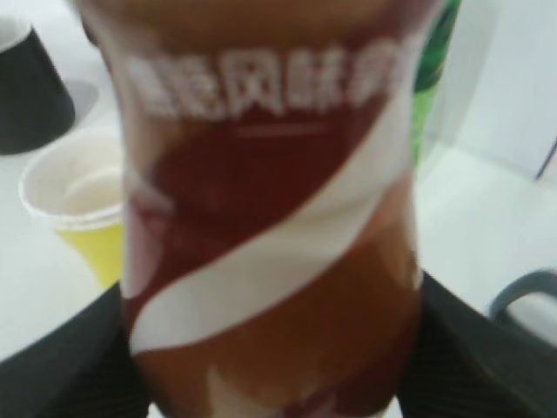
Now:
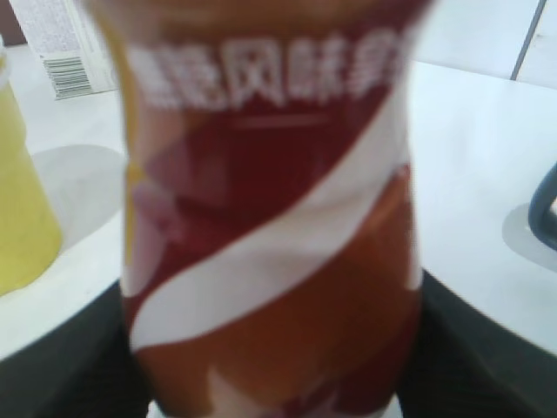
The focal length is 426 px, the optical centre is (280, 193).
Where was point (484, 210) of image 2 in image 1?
hidden
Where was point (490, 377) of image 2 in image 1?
on the gripper
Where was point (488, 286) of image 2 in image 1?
hidden
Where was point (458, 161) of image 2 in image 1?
hidden
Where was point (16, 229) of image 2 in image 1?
hidden
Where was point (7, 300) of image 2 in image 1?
hidden
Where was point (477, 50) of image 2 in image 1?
[465, 210]
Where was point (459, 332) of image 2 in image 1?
on the gripper
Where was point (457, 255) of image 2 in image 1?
hidden
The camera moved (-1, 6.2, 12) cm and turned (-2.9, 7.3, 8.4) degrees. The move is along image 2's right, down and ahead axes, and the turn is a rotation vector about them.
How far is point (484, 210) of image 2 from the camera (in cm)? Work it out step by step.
Match in image 1: hidden, so can't triangulate
Estimated depth ≈ 16.5 cm
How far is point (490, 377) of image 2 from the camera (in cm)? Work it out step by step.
Match in image 1: it moves with the camera, so can't triangulate
Estimated depth ≈ 6.3 cm
